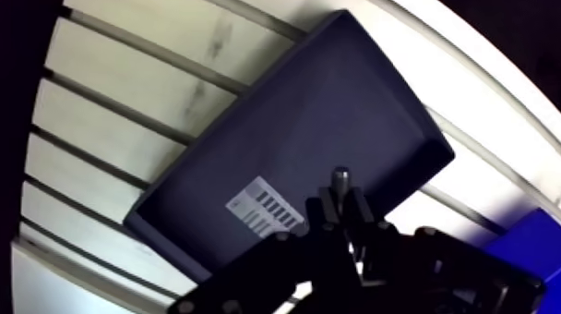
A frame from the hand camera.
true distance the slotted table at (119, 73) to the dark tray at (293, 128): 12.9 centimeters.
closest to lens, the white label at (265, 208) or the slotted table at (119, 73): The slotted table.
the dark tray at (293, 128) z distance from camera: 23.9 centimeters.
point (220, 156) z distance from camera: 24.4 centimeters.
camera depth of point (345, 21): 20.4 centimeters.
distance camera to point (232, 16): 21.4 centimeters.
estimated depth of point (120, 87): 22.9 centimeters.
